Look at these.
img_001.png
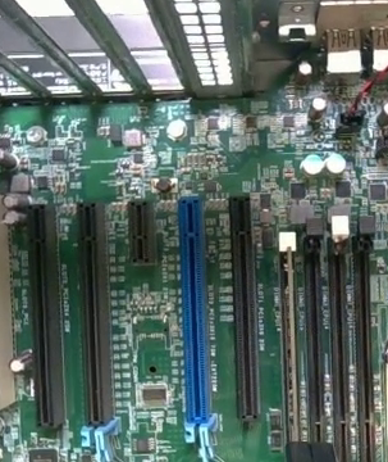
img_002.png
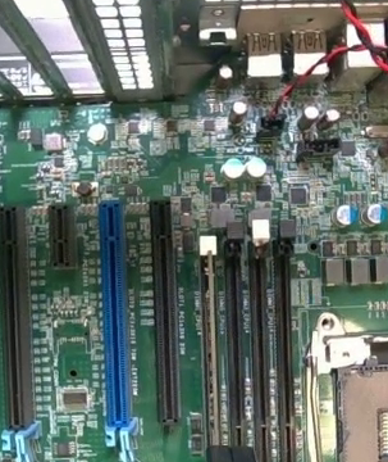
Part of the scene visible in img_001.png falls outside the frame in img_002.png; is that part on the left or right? Left.
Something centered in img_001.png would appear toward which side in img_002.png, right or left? Left.
